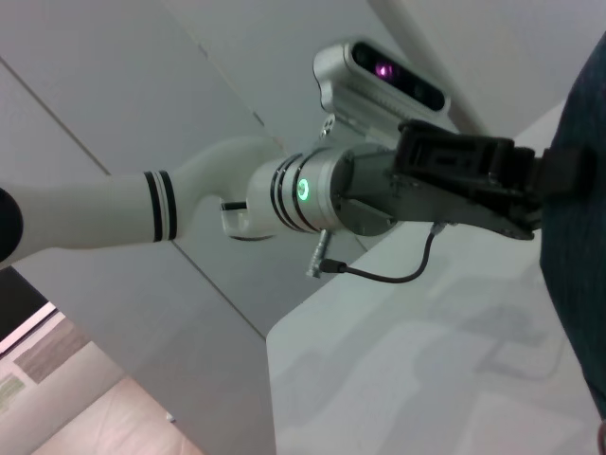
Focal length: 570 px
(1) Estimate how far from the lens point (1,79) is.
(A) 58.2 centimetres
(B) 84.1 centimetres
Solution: (B) 84.1 centimetres
